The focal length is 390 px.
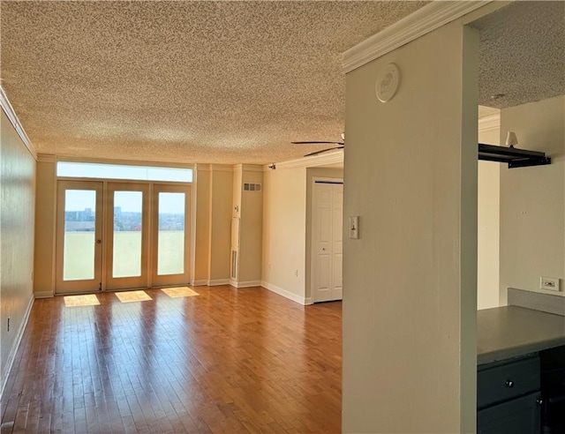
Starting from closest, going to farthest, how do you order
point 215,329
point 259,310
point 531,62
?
point 531,62, point 215,329, point 259,310

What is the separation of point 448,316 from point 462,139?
71 cm

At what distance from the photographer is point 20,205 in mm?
4551

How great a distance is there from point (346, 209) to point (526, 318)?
4.06 feet

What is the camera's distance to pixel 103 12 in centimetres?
178

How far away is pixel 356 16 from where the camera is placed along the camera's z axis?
69.8 inches

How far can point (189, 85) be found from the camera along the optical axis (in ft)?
9.18

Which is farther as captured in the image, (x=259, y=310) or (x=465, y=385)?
(x=259, y=310)

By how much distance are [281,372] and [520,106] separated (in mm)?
2988

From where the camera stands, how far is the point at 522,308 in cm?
250

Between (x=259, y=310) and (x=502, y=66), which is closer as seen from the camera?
(x=502, y=66)

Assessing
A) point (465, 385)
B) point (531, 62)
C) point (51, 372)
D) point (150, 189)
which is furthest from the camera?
point (150, 189)

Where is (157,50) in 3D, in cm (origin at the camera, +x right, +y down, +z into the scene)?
(-70, -94, 220)

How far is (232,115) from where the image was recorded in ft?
12.1

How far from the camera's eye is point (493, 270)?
11.4 ft

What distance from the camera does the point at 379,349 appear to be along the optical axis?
1943 millimetres

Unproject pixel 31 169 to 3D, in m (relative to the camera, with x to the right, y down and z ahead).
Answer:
(-3.72, -0.70, 5.77)

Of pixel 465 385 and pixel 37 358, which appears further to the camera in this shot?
pixel 37 358

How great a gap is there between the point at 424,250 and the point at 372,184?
0.48 m

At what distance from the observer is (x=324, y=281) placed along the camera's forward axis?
272 inches

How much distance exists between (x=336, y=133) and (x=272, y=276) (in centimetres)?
397

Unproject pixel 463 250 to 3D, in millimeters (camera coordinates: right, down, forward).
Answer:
(713, 134, 1532)

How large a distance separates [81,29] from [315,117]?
2228 mm
